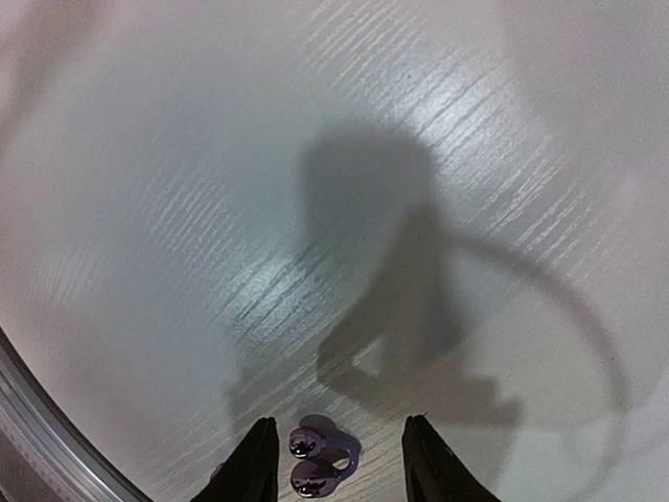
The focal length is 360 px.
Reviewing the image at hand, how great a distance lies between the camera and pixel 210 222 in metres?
0.107

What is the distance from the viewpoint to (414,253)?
0.097 meters

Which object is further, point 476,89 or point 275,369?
point 275,369

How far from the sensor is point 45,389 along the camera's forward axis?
16.3cm

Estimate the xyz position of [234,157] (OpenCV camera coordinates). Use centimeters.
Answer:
(-3.0, -2.7, 10.1)

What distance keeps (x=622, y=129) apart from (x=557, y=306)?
0.057 m

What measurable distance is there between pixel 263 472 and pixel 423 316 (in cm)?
6.3

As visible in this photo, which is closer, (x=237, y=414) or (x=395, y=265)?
(x=395, y=265)

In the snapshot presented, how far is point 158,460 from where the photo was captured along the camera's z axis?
0.488ft

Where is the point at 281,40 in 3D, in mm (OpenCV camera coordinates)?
(-16, -60, 90)

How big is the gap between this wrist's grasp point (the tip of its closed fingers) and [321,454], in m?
0.033

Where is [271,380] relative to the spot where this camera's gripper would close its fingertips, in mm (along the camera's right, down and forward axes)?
(-24, -7, 24)

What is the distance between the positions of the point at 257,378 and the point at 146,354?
0.051m

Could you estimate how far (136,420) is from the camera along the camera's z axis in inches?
5.63

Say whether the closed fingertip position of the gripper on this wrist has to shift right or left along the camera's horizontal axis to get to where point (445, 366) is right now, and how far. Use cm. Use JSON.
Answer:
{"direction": "right", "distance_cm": 3.3}

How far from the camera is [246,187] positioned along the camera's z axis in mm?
102

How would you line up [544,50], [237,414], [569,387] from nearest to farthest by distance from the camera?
[544,50], [569,387], [237,414]

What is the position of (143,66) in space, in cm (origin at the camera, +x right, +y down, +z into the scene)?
(-6.6, -6.3, 9.9)

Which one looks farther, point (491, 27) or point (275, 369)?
point (275, 369)

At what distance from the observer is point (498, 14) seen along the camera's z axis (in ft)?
0.250

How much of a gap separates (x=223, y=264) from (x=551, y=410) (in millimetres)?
122

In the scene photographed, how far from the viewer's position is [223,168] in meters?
0.102

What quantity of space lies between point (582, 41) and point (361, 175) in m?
0.078

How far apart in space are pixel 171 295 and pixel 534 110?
130 millimetres

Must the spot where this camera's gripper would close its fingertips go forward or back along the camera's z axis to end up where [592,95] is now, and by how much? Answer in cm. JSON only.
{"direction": "back", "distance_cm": 1.7}

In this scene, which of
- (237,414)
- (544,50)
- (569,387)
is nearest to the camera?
(544,50)

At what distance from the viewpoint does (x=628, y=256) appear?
84 millimetres
